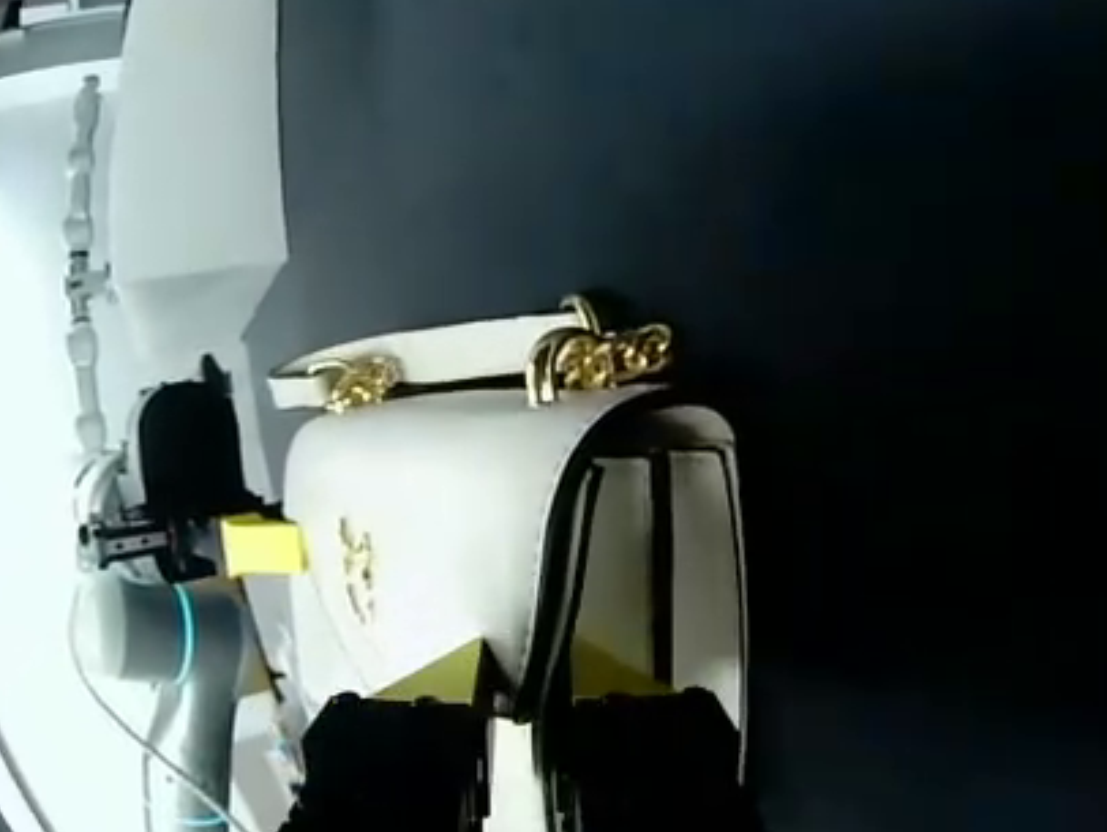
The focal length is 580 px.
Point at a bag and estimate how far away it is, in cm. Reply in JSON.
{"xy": [503, 484], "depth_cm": 11.2}
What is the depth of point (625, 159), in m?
0.128
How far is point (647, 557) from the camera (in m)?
0.118
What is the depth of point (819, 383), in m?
0.099
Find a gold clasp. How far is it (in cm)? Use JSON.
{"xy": [582, 358], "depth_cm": 12.8}
